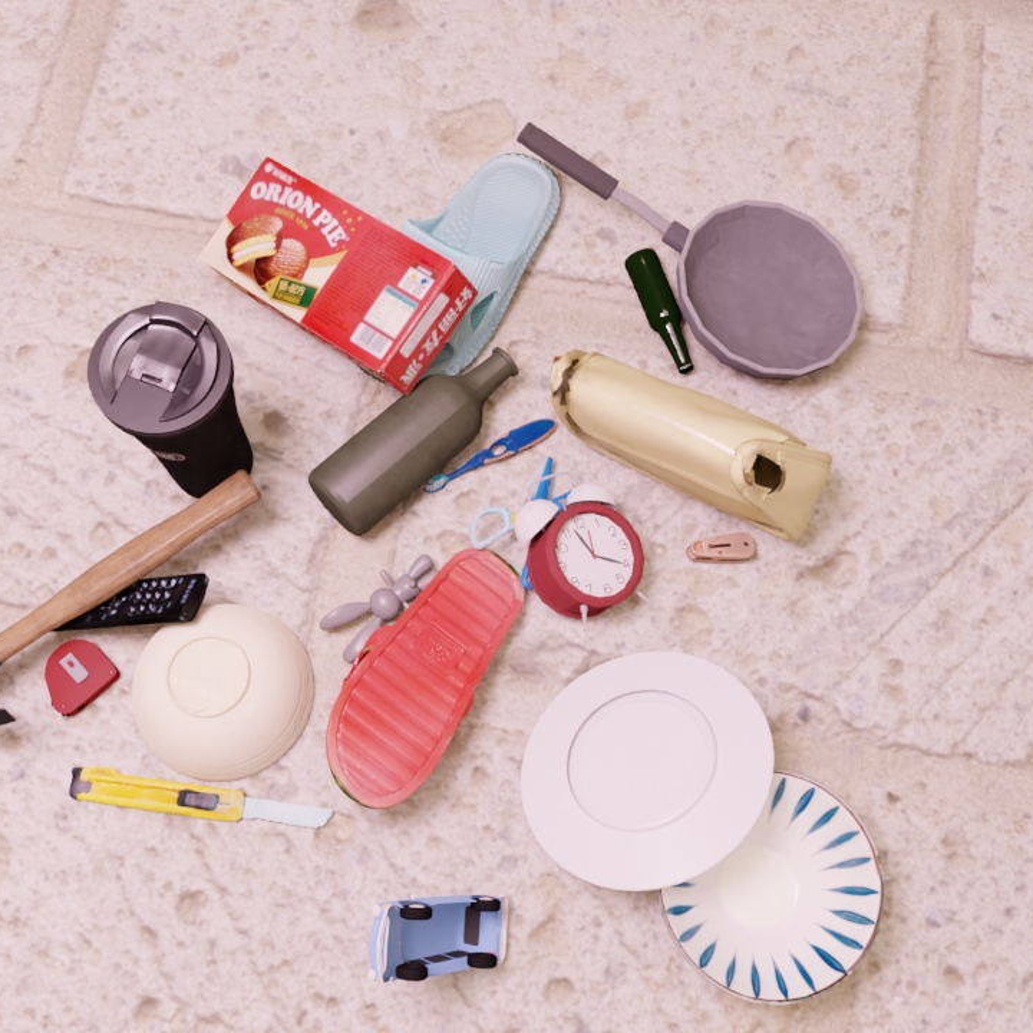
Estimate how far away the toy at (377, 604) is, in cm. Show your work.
Opposite edges: (434, 561), (343, 656)
Physical size parallel to the image plane ~ 11.3 cm
Size in the image = sqrt((434 - 343)**2 + (656 - 561)**2) = 132 px
Focal length ~ 1320 px
Distance = focal length * physical size / size in the image = 1320 * 11.3 / 132 = 113.0 cm
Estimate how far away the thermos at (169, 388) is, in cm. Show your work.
Opposite edges: (129, 310), (220, 483)
Physical size parallel to the image plane ~ 15.9 cm
Size in the image = sqrt((220 - 129)**2 + (483 - 310)**2) = 195 px
Distance = focal length * physical size / size in the image = 1320 * 15.9 / 195 = 107.6 cm
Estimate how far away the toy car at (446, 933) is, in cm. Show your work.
Opposite edges: (368, 943), (506, 932)
Physical size parallel to the image plane ~ 10.5 cm
Size in the image = sqrt((506 - 368)**2 + (943 - 932)**2) = 138 px
Distance = focal length * physical size / size in the image = 1320 * 10.5 / 138 = 100.4 cm
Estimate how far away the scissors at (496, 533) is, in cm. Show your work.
Opposite edges: (551, 456), (478, 548)
Physical size parallel to the image plane ~ 10.3 cm
Size in the image = sqrt((551 - 478)**2 + (548 - 456)**2) = 117 px
Distance = focal length * physical size / size in the image = 1320 * 10.3 / 117 = 116.2 cm
